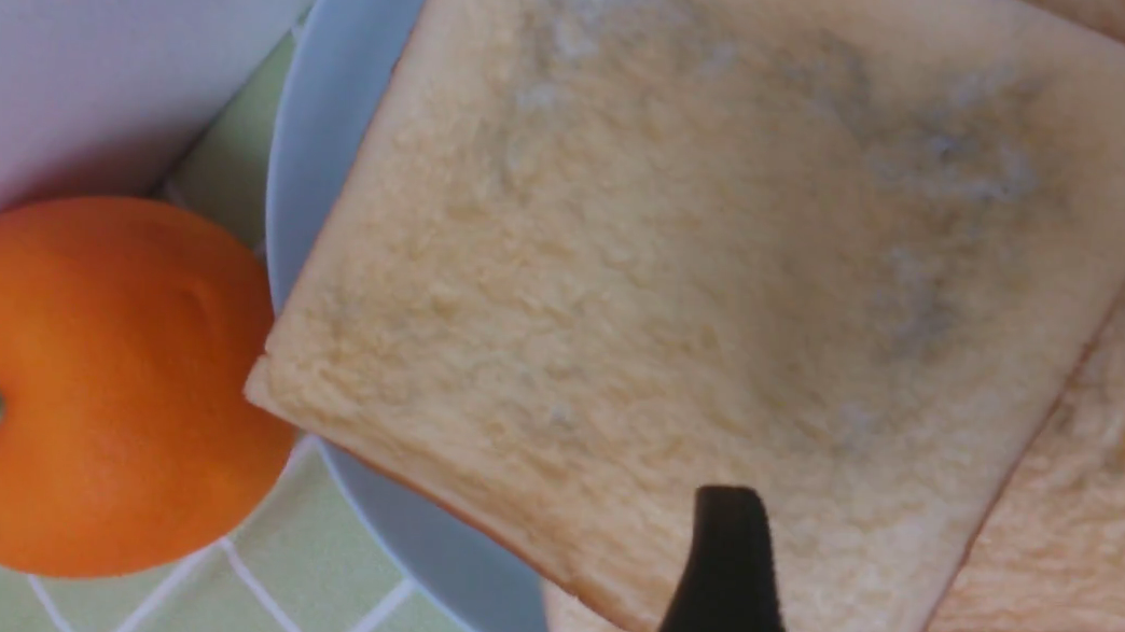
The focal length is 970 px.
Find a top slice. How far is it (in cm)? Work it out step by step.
Location: (721, 243)
Edges: (381, 109), (1044, 413)
Apparent size = √((1044 - 381)² + (413 - 109)²) = 729 px
True size ≈ 10.6 cm
Distance from the camera = focal length × true size / apparent size = 970 × 10.6 / 729 = 14.1 cm
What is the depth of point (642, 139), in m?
0.147
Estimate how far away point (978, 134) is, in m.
0.136
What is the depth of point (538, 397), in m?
0.150
